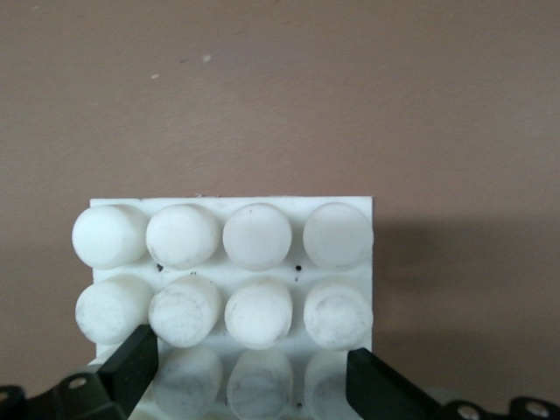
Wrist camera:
Could you tell me how far apart the spot at (x=536, y=364) and the spot at (x=262, y=405) really are in meters? It's about 0.122 m.
Could you tell me how far apart the spot at (x=70, y=402) and the spot at (x=319, y=88) really are in meters? It's about 0.145 m.
Could you tell me how far apart the spot at (x=275, y=370) and the spot at (x=479, y=273) really are in meters? It's about 0.098 m.
How far from the camera would you say the spot at (x=319, y=88) is in meters? Depth: 0.152 m.
If I'm looking through this camera, how far away is the spot at (x=262, y=405) in meters? It's 0.123 m away.
Compared with the spot at (x=70, y=402), is the spot at (x=275, y=370) closer to the camera? No
What depth would a depth sensor at the camera report for the spot at (x=479, y=273) in meters? The camera is 0.149 m from the spot at (x=479, y=273).
